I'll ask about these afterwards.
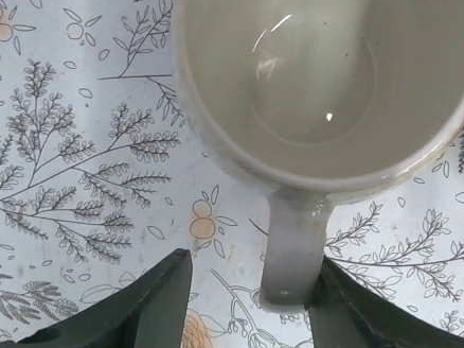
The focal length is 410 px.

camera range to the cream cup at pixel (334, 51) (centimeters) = 15.4
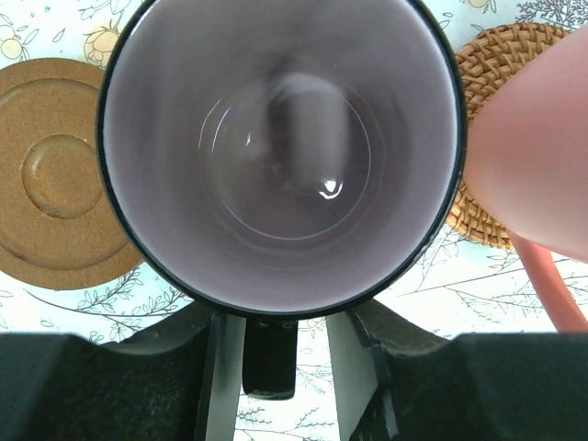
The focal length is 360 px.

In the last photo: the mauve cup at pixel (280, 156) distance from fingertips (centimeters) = 4.7
